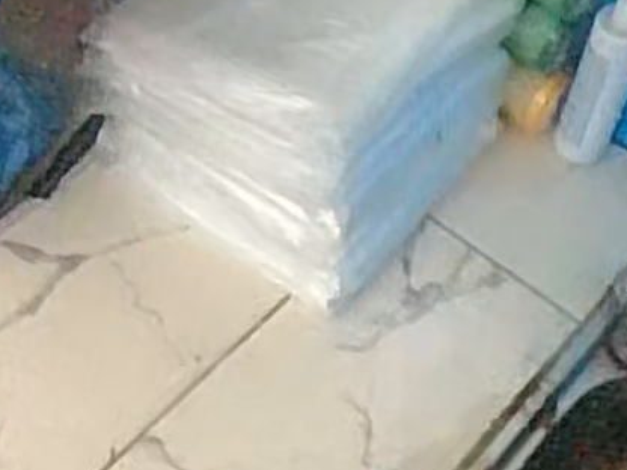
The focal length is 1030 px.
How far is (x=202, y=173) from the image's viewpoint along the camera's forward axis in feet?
2.728

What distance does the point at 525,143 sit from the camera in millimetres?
945

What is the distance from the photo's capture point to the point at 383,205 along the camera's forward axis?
81.3 cm

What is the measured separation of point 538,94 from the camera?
3.015 ft

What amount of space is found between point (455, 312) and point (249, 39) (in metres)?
0.283

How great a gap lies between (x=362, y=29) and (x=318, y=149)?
0.106 metres

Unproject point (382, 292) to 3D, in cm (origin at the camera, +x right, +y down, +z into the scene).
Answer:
(5.7, 4.8, 86.0)

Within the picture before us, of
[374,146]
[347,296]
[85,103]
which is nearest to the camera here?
[374,146]

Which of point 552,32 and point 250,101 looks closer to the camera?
point 250,101

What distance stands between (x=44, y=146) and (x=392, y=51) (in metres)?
0.327

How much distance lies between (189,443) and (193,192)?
202mm

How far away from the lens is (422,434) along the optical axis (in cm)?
79.9

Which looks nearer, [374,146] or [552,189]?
[374,146]

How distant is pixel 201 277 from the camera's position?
0.852 metres

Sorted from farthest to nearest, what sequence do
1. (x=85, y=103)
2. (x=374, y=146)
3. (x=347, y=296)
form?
(x=85, y=103)
(x=347, y=296)
(x=374, y=146)

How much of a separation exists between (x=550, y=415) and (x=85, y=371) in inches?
14.47

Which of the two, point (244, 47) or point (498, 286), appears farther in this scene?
point (498, 286)

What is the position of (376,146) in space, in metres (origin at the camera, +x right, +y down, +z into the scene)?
(0.045, -0.064, 0.746)

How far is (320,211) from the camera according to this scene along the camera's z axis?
2.488 ft

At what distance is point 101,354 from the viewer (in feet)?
2.687

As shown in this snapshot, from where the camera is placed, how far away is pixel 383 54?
74.2cm

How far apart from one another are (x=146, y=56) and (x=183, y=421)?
27.9cm

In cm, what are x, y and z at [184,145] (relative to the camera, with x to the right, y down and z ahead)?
(-10.3, -7.2, 82.4)
